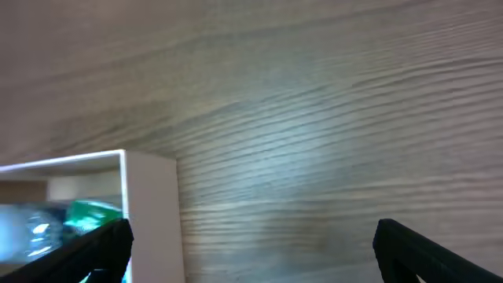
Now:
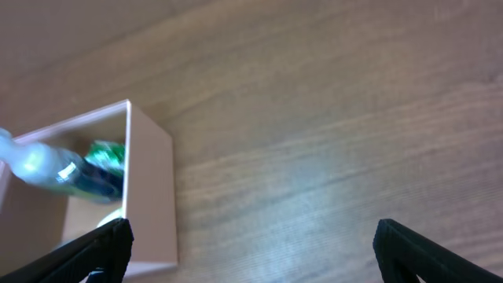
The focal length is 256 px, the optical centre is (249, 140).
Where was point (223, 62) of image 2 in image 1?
[246, 52]
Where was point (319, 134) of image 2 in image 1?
[367, 191]
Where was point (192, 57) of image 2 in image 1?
[201, 35]
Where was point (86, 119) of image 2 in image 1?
[58, 162]
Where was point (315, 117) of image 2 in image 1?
[365, 166]
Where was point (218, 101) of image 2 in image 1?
[237, 116]
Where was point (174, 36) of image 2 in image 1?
out of view
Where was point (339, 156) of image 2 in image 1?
hidden
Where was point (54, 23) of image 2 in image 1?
out of view
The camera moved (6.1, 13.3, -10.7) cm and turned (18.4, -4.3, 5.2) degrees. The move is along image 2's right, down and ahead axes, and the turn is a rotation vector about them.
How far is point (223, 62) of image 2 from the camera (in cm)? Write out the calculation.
Match in image 1: (246, 52)
Lens distortion: small
Corrected for the turn = (246, 52) rotated by (-18.4, 4.3, -5.2) degrees = (261, 137)
Shift in y = 137 - 62 = 75 px
Pixels from centre = 137 - 140 = -3 px
Depth = (focal length * move down - pixels from centre * move ahead) / shift = (256 * 13.3 - (-3) * (-10.7)) / 75 = (3404.8 - 32.1) / 75 = 3372.7 / 75 = 45.0 cm
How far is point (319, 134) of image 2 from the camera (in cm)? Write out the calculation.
Match in image 1: (367, 191)
Lens distortion: small
Corrected for the turn = (367, 191) rotated by (-18.4, 4.3, -5.2) degrees = (417, 276)
Shift in y = 276 - 134 = 142 px
Pixels from centre = 276 - 140 = 136 px
Depth = (focal length * move down - pixels from centre * move ahead) / shift = (256 * 13.3 - 136 * (-10.7)) / 142 = (3404.8 - (-1455.2)) / 142 = 4860 / 142 = 34.2 cm
